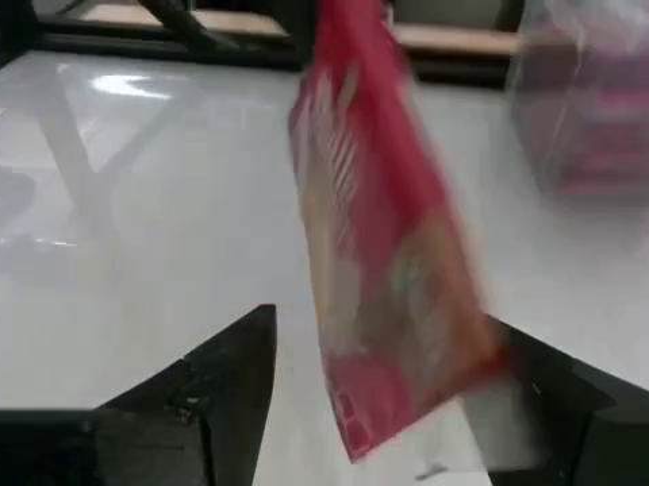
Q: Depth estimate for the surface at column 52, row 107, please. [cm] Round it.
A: 42 centimetres
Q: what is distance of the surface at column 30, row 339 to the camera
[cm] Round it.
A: 25 centimetres
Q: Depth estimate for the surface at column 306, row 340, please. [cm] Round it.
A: 26 centimetres
